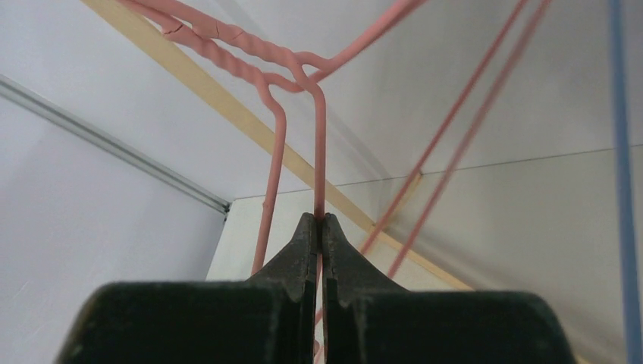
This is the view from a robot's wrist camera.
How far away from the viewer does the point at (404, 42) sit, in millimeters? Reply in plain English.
The z-distance from the camera to the point at (404, 42) is 379 millimeters.
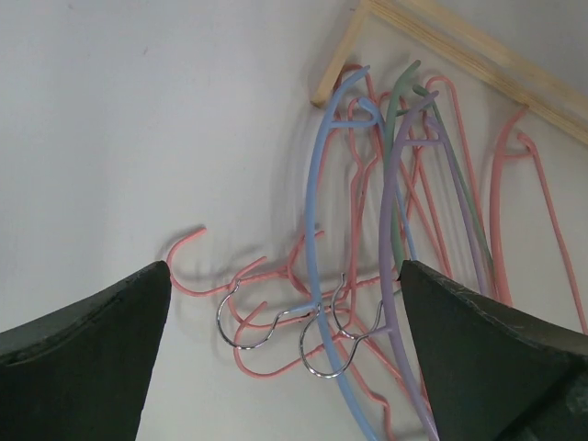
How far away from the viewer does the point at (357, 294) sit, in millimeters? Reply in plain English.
The z-distance from the camera to the point at (357, 294) is 365 millimeters.
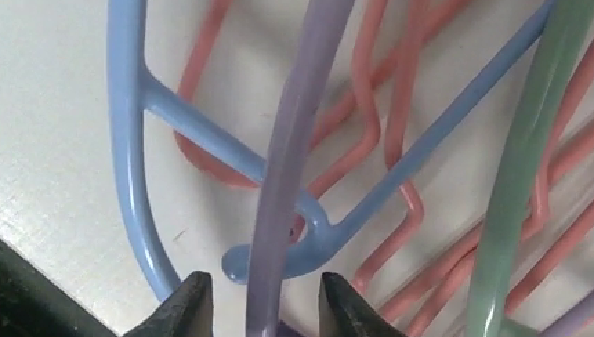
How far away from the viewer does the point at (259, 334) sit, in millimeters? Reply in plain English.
The z-distance from the camera to the point at (259, 334) is 133 millimeters.
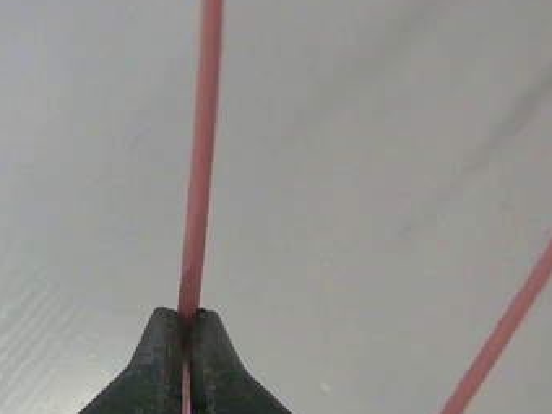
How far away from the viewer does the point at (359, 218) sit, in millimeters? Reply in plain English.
The z-distance from the camera to the point at (359, 218) is 257 millimeters.
